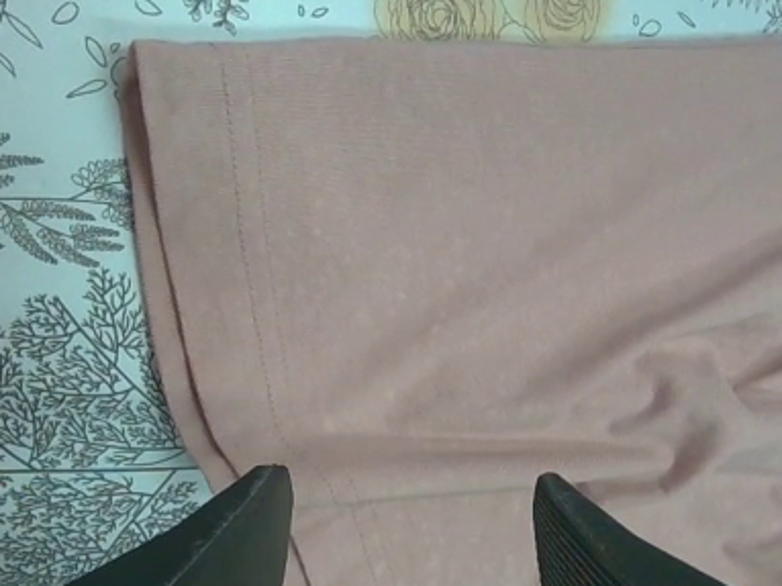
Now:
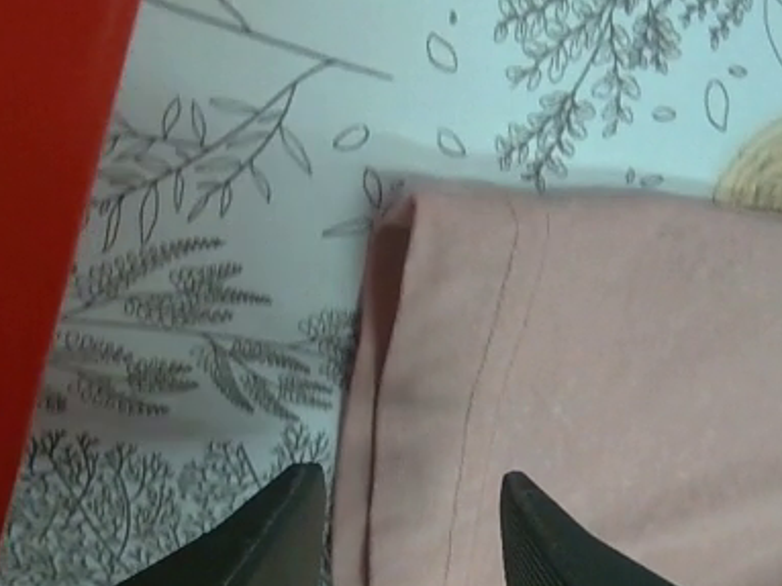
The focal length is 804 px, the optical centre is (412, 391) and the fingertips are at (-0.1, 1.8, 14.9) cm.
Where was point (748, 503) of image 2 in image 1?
[510, 296]
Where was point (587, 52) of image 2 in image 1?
out of view
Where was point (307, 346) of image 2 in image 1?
[84, 196]
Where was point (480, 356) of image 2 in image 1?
[233, 188]
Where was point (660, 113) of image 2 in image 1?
out of view
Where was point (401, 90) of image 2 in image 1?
out of view
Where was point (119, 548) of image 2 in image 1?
out of view
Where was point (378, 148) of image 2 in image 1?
[89, 18]
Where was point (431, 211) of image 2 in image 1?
[150, 63]
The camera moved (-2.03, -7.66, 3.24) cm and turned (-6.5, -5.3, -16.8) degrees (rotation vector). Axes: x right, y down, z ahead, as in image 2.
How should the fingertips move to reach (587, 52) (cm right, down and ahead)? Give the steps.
In image 1: out of view, so can't triangulate
Depth by eye ≈ 14.1 cm
Right of the camera = (x - centre x) · depth / focal length = (587 - 412) · 14.1 / 804 = 3.1 cm
Down from the camera = (y - centre y) · depth / focal length = (52 - 391) · 14.1 / 804 = -5.9 cm
Offset = (right, down, depth) - fingertips = (3.1, -5.9, 14.1) - (-0.1, 1.8, 14.9) = (3.2, -7.7, -0.8) cm
Between the fingers? no
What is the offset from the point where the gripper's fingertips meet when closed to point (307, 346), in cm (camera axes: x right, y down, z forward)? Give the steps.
In image 1: (84, 196)
Lens distortion: small
Corrected for the turn = (84, 196) rotated by (6.5, 5.3, 16.8) degrees = (239, 27)
Shift in y = 27 - 346 = -319 px
Pixels from centre = 27 - 391 = -364 px
Depth = (focal length · move down - pixels from centre · move ahead) / shift = (804 · (-7.66) - (-364) · 3.24) / (-319) = (-6158.64 - (-1179.36)) / (-319) = -4979.28 / (-319) = 15.6 cm
Right of the camera = (x - centre x) · depth / focal length = (307 - 412) · 15.6 / 804 = -2.0 cm
Down from the camera = (y - centre y) · depth / focal length = (346 - 391) · 15.6 / 804 = -0.9 cm
Offset = (right, down, depth) - fingertips = (-2.0, -0.9, 15.6) - (-0.1, 1.8, 14.9) = (-1.9, -2.7, 0.7) cm
Between the fingers? no
